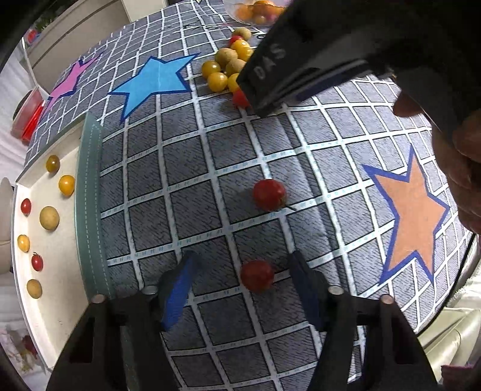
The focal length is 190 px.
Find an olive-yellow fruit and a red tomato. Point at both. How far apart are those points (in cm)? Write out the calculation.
Olive-yellow fruit: pixel (226, 54), depth ~ 14.6 cm
Red tomato: pixel (256, 273), depth ~ 10.8 cm
Difference across the image ~ 20.0 cm
Depth difference = 14.6 - 10.8 = 3.8 cm
Total distance = sqrt(difference across the image**2 + depth difference**2) = sqrt(20.0**2 + 3.8**2) = 20.4 cm
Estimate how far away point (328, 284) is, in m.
0.081
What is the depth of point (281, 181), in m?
0.138
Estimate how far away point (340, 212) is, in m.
0.131
